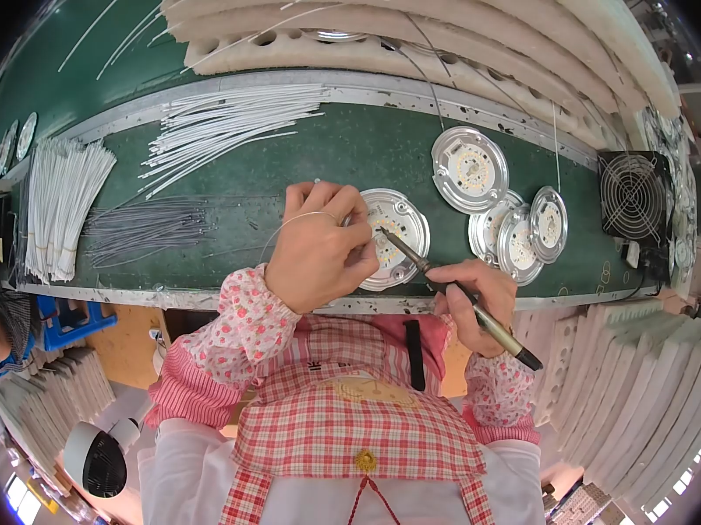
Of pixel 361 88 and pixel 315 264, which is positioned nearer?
pixel 315 264

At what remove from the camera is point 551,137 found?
0.286 metres

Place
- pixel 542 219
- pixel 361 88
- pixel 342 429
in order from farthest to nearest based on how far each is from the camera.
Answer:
pixel 542 219 → pixel 361 88 → pixel 342 429

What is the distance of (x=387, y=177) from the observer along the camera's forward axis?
27.8 centimetres

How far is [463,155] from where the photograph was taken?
27.7cm

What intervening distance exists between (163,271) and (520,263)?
44.5cm

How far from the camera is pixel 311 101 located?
25.2cm

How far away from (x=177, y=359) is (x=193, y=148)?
0.234 meters

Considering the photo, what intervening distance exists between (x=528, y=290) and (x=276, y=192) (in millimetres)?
350

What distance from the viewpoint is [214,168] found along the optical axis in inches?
10.04

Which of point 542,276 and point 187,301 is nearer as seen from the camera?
point 187,301

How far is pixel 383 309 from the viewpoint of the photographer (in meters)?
0.298

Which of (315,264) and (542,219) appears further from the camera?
(542,219)

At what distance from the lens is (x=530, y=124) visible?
279mm

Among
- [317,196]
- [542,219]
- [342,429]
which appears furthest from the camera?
[542,219]

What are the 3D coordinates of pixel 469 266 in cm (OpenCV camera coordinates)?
(9.8, 0.3, 20.8)

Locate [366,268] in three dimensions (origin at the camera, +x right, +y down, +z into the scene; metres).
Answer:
(0.014, 0.005, 0.242)

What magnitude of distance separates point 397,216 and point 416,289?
3.34 inches

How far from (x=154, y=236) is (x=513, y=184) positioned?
0.449 meters

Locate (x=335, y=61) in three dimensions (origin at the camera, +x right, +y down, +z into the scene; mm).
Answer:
(-18, -224, 238)

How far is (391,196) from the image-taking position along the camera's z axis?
0.278 meters

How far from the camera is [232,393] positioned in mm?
229

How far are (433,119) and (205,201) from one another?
0.889 feet
